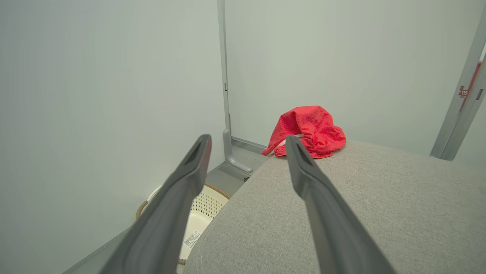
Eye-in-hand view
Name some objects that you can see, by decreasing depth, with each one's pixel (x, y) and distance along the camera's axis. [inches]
- white plastic laundry basket: [204, 208]; 28.0 in
- red cloth: [321, 137]; 18.3 in

